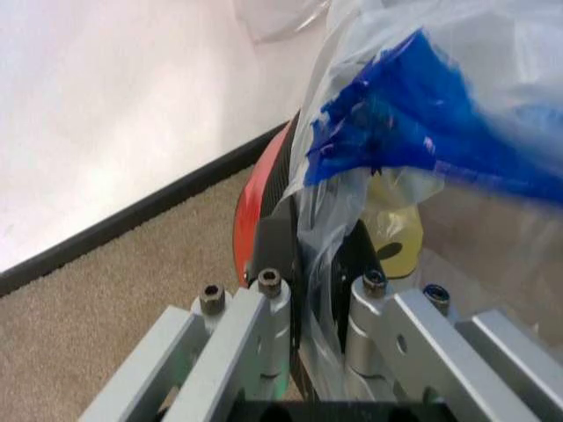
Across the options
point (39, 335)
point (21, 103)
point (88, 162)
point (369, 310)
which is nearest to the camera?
point (369, 310)

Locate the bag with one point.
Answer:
(413, 97)

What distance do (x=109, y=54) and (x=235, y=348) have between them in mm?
355

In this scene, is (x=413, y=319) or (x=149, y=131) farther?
(x=149, y=131)

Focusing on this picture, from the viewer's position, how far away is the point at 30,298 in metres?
0.540

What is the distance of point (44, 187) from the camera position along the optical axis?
0.420 meters

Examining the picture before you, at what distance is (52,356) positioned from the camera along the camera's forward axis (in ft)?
1.636

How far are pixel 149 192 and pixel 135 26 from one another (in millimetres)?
257

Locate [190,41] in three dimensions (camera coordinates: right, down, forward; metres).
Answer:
(-0.111, -0.158, 0.350)

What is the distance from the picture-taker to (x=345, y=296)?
96 mm

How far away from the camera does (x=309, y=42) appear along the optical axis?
422mm

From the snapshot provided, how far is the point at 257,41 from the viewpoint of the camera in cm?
34.8

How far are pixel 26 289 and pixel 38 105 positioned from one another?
0.361 meters

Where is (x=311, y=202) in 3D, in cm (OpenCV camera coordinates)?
(1.2, -0.3, 11.2)

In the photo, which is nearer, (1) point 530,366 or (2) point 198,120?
(1) point 530,366

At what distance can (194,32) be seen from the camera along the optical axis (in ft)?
1.129

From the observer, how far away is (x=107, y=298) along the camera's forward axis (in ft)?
1.704

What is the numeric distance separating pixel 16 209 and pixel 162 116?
0.250 m
